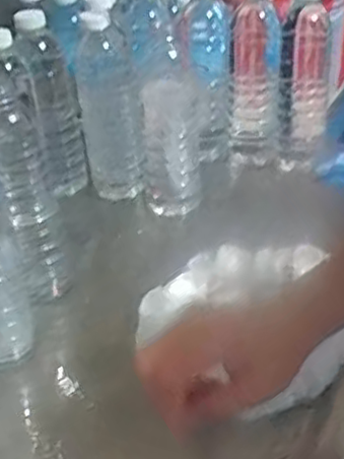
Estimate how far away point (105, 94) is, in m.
0.77
